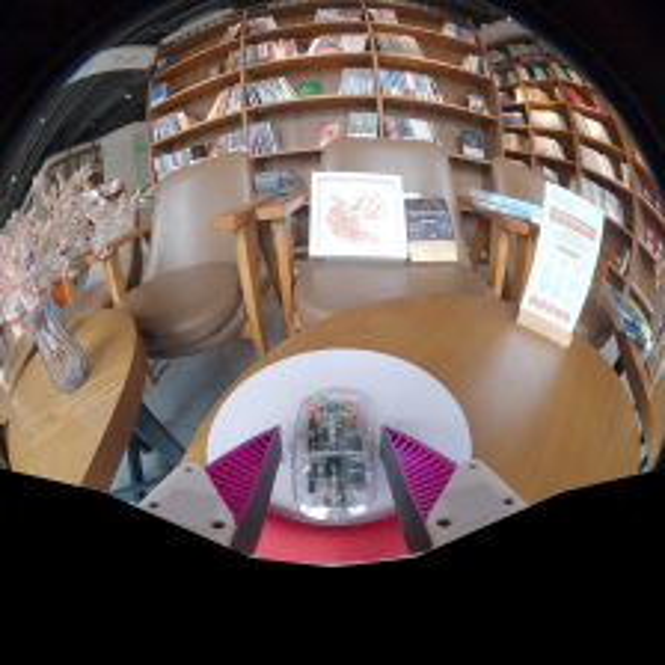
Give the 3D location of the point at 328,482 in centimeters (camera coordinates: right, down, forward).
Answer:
(-0.3, 10.5, 15.9)

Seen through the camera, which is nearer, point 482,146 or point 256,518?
point 256,518

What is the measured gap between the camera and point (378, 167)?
2.482 feet

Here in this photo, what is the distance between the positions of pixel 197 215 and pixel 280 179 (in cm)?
90.0

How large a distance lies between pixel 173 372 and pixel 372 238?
1.002m

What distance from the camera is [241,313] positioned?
69.9 centimetres

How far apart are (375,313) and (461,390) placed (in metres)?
0.164

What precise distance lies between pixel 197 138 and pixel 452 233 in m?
2.035

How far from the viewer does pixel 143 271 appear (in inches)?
39.93

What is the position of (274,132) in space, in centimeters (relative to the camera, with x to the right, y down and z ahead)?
(-39.7, -136.0, 134.7)

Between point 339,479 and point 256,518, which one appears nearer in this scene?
point 256,518

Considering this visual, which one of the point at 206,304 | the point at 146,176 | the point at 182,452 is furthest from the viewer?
the point at 146,176

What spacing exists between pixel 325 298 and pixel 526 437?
1.603 ft

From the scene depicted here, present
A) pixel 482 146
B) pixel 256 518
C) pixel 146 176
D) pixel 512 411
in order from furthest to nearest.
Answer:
pixel 146 176 > pixel 482 146 > pixel 512 411 > pixel 256 518

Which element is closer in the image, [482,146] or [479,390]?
[479,390]

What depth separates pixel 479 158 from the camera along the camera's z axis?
1334 millimetres

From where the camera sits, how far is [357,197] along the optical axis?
2.463ft

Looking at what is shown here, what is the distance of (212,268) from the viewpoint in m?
0.811

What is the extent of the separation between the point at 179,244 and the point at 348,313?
0.839m

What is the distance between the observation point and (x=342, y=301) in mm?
575

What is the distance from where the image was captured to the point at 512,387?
236 mm

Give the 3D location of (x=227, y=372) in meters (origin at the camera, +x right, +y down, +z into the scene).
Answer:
(-0.440, 0.171, 1.013)

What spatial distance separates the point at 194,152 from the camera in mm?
1384
